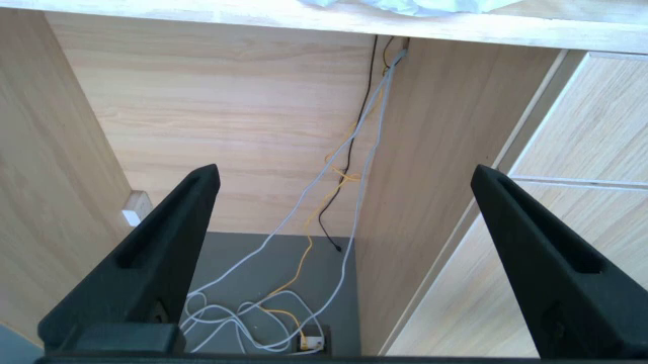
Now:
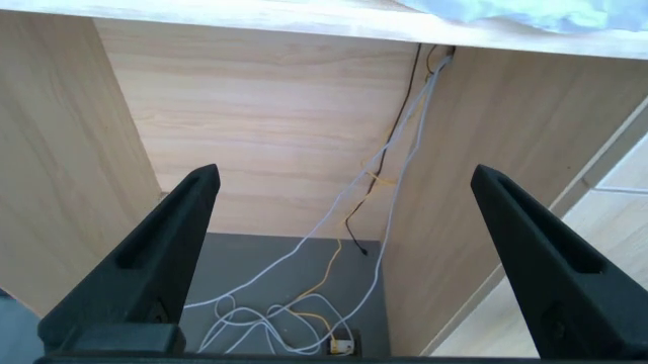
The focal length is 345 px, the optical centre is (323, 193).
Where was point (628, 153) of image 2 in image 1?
[527, 140]
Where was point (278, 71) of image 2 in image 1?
[238, 66]
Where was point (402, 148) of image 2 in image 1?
[368, 143]
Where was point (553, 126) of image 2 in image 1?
[477, 116]
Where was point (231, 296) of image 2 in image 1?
[202, 294]
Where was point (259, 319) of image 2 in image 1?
[230, 316]
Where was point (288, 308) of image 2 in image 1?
[259, 305]
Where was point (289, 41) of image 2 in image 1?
[245, 37]
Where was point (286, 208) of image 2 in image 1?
[257, 205]
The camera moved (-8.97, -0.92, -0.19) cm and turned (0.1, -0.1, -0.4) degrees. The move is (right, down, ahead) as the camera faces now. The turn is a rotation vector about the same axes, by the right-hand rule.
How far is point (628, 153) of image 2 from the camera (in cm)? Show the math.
Same point in image 1: (527, 140)
Lens distortion: small
Without the rotation = (527, 140) rotated by (-0.1, 0.1, 0.4) degrees = (528, 142)
Shift in x = 528 - 628 = -100 px
Pixels from centre = 528 - 323 = 205 px
Depth = (focal length * move right - pixels from centre * move ahead) / shift = (345 * (-8.97) - 205 * (-0.19)) / (-100) = (-3094.65 - (-38.95)) / (-100) = -3055.7 / (-100) = 30.6 cm
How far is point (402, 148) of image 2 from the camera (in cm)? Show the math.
Same point in image 1: (368, 143)
Lens distortion: small
Without the rotation = (368, 143) rotated by (-0.1, 0.1, 0.4) degrees = (369, 144)
Shift in x = 369 - 402 = -33 px
Pixels from centre = 369 - 323 = 46 px
Depth = (focal length * move right - pixels from centre * move ahead) / shift = (345 * (-8.97) - 46 * (-0.19)) / (-33) = (-3094.65 - (-8.74)) / (-33) = -3085.91 / (-33) = 93.5 cm
